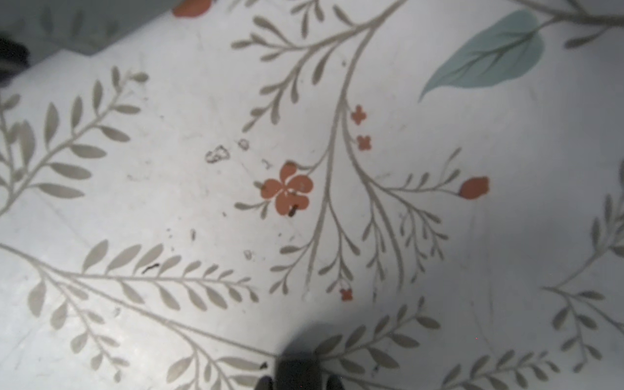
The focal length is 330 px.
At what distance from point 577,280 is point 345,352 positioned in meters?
0.072

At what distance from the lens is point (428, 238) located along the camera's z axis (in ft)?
0.307

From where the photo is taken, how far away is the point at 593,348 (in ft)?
0.340

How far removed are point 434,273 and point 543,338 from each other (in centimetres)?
4.1

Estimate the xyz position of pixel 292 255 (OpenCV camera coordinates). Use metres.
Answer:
(-0.006, 0.016, 0.091)

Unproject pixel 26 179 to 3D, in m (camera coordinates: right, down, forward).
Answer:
(-0.073, -0.004, 0.082)

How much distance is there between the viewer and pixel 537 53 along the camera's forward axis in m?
0.087

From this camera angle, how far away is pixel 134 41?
79 mm

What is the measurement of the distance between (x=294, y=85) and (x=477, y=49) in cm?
4.7

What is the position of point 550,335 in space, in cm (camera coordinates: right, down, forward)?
(7.3, 4.0, 10.2)

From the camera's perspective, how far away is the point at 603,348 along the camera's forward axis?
10.4cm

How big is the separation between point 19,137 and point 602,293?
166mm

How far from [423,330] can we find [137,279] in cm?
8.3

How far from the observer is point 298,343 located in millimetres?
96

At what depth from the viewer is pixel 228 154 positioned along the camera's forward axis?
85 millimetres

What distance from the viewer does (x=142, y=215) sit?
86 mm

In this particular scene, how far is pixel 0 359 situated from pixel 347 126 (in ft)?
0.378

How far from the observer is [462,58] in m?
0.086
